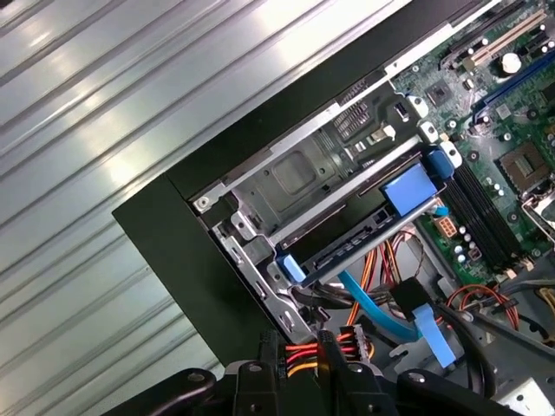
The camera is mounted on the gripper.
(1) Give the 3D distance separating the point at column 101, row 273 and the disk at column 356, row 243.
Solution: Approximately 0.275 m.
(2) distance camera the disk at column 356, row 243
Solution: Approximately 0.210 m.
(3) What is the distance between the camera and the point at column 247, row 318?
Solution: The point at column 247, row 318 sits about 0.183 m away.
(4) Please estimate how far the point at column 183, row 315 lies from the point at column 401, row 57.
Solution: I'd say 0.304 m.
